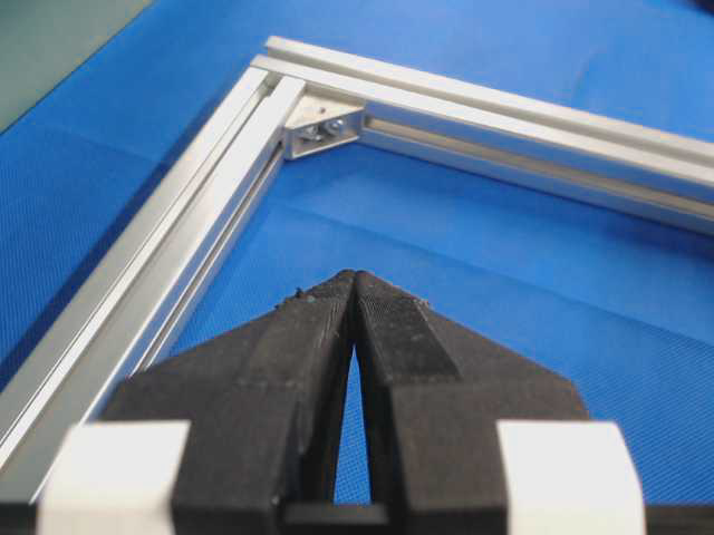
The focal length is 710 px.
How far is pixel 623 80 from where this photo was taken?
15.96 inches

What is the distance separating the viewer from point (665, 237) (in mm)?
316

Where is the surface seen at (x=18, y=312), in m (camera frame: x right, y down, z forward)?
(-0.129, 0.020, 0.281)

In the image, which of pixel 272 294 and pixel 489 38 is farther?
pixel 489 38

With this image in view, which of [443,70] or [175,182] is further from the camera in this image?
[443,70]

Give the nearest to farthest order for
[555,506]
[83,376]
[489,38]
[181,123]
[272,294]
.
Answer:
[555,506] → [83,376] → [272,294] → [181,123] → [489,38]

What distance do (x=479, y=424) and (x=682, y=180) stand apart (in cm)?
26.7

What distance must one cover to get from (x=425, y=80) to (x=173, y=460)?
1.013ft

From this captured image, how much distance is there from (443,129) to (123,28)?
217mm

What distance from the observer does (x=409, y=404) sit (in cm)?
7.3

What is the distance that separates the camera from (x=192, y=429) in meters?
0.070

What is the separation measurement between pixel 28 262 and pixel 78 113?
4.12 inches

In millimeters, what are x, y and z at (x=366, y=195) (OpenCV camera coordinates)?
(10, -31, 329)

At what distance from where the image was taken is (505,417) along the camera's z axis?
7.1cm

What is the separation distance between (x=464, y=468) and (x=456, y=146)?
0.944ft

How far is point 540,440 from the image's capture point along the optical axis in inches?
2.65

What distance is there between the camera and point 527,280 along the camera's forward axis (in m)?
0.296

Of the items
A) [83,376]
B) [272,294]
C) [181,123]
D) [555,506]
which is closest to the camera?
[555,506]

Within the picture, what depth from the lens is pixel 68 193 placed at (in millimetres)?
328

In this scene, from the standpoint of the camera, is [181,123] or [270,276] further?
[181,123]

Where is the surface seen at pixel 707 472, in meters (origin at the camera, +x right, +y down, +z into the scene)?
(0.124, 0.071, 0.241)

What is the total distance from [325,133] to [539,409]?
28.8 cm

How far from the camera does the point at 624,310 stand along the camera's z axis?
0.943ft
